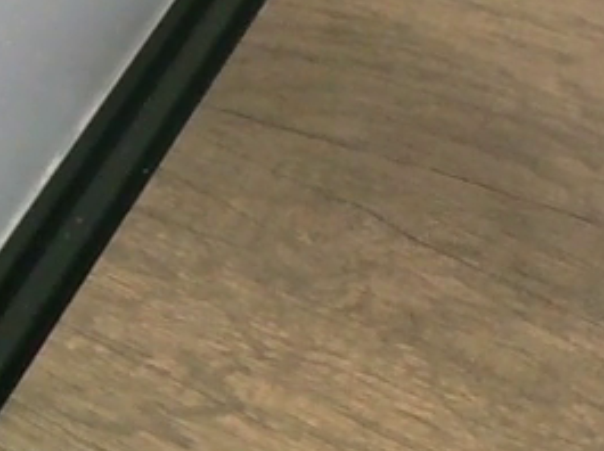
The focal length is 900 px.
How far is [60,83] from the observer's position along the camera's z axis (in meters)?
0.413

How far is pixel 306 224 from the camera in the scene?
35.3cm

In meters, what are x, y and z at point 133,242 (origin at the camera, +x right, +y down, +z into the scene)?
(-0.062, 0.006, 0.358)

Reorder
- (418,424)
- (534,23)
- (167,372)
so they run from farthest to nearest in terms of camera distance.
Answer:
(534,23) → (167,372) → (418,424)

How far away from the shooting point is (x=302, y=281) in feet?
1.122

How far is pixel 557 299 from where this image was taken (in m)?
0.325

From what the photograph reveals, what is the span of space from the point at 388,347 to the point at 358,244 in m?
0.043

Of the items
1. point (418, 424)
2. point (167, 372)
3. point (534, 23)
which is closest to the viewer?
point (418, 424)

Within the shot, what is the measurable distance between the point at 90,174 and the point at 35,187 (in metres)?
0.024

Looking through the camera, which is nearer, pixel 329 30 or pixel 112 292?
pixel 112 292

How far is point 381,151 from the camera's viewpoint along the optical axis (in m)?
0.364

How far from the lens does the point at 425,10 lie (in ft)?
1.295

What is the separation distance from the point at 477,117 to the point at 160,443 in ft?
0.572

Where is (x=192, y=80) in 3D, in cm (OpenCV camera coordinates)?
(-4.7, -6.5, 41.0)

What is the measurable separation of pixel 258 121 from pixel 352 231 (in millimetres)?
64

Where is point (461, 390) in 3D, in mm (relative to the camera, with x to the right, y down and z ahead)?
(57, 59, 315)

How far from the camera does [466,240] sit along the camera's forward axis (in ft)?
1.119

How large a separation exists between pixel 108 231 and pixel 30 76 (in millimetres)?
73

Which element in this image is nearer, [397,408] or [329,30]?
[397,408]

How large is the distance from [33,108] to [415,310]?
18.9 centimetres

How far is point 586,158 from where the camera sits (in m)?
0.351

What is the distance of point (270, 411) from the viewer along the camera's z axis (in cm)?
32.1
